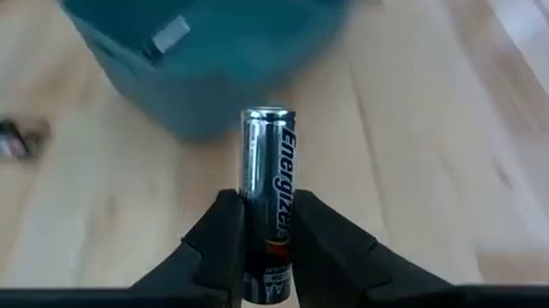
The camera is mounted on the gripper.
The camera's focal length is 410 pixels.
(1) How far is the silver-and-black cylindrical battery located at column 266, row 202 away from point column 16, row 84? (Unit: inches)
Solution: About 11.8 in.
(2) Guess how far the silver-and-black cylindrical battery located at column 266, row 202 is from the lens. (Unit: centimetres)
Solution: It's roughly 9.4 cm from the lens.
